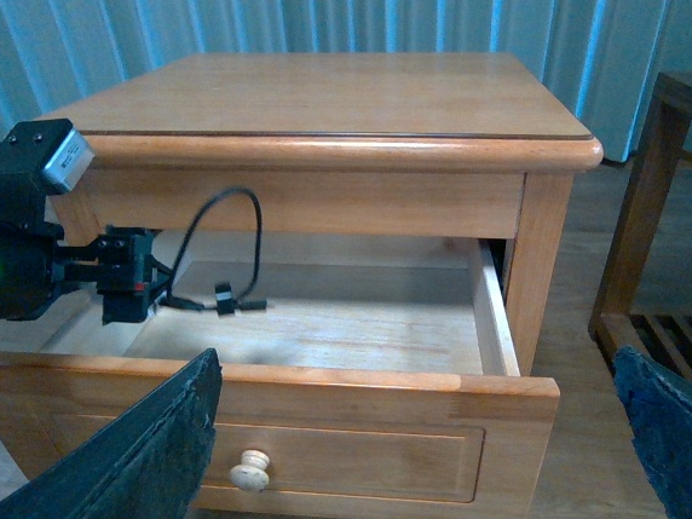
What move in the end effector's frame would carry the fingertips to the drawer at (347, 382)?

22 millimetres to the left, 131 millimetres down, 124 millimetres forward

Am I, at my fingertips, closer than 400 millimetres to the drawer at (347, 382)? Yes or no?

Yes

